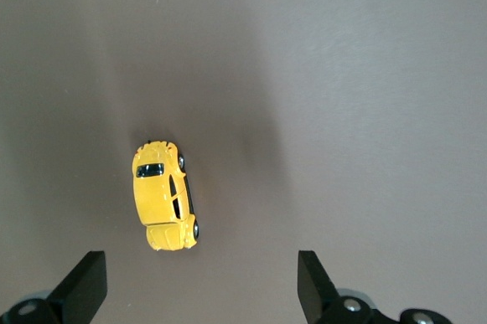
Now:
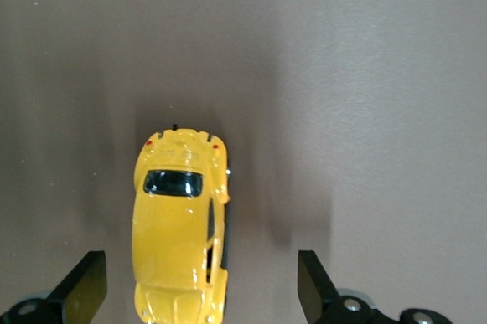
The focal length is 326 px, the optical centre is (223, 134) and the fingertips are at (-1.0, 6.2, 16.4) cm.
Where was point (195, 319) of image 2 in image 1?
[179, 241]
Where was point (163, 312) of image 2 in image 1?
[162, 241]
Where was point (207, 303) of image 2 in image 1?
[182, 231]
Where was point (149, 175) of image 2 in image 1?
[139, 168]
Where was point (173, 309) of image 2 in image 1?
[165, 238]
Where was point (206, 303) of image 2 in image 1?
[182, 231]
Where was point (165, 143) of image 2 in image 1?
[145, 150]
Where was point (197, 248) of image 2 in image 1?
[167, 199]
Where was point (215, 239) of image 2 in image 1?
[179, 195]
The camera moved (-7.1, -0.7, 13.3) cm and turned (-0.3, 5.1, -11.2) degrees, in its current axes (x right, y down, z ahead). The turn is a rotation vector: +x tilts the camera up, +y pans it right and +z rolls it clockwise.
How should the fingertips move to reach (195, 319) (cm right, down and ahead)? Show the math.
In image 1: (179, 241)
Lens distortion: small
Corrected for the turn = (179, 241) rotated by (0.3, -5.1, 11.2) degrees = (129, 228)
Parallax in y = 228 − 319 = -91 px
Pixels from centre = 228 − 134 = 94 px
Depth = (focal length × move down − pixels from centre × move ahead) ÷ parallax = (326 × (-0.7) − 94 × 13.3) ÷ (-91) = (-228.2 − 1250.2) ÷ (-91) = -1478.4 ÷ (-91) = 16.2 cm
Right of the camera = (x − centre x) × depth ÷ focal length = (195 − 223) × 16.2 ÷ 326 = -1.4 cm
Down from the camera = (y − centre y) × depth ÷ focal length = (319 − 134) × 16.2 ÷ 326 = 9.2 cm
Offset = (right, down, depth) − fingertips = (-1.4, 9.2, 16.2) − (-1.0, 6.2, 16.4) = (-0.4, 3.0, -0.2) cm
If I closed now, would that point be between the fingertips? no
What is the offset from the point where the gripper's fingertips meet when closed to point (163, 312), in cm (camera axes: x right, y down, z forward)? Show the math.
In image 1: (162, 241)
Lens distortion: small
Corrected for the turn = (162, 241) rotated by (0.3, -5.1, 11.2) degrees = (112, 225)
Parallax in y = 225 − 312 = -87 px
Pixels from centre = 225 − 134 = 91 px
Depth = (focal length × move down − pixels from centre × move ahead) ÷ parallax = (326 × (-0.7) − 91 × 13.3) ÷ (-87) = (-228.2 − 1210.3) ÷ (-87) = -1438.5 ÷ (-87) = 16.5 cm
Right of the camera = (x − centre x) × depth ÷ focal length = (163 − 223) × 16.5 ÷ 326 = -3.0 cm
Down from the camera = (y − centre y) × depth ÷ focal length = (312 − 134) × 16.5 ÷ 326 = 9.0 cm
Offset = (right, down, depth) − fingertips = (-3.0, 9.0, 16.5) − (-1.0, 6.2, 16.4) = (-2.0, 2.8, 0.1) cm
If I closed now, would that point be between the fingertips? no
